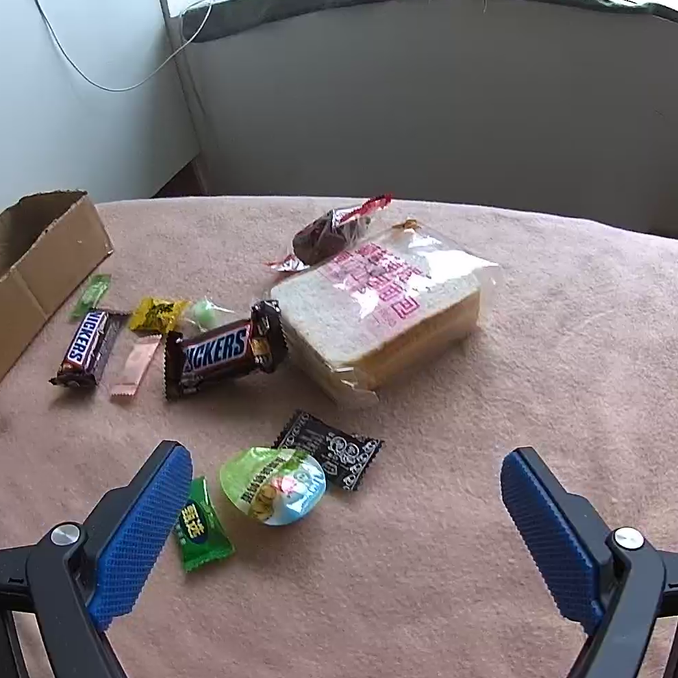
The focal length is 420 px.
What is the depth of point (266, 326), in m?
0.22
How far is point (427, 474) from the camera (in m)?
0.18
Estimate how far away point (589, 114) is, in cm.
55.7
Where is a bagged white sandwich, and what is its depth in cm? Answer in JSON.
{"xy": [372, 313], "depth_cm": 20.5}
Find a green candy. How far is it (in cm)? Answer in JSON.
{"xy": [201, 539], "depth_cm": 16.6}
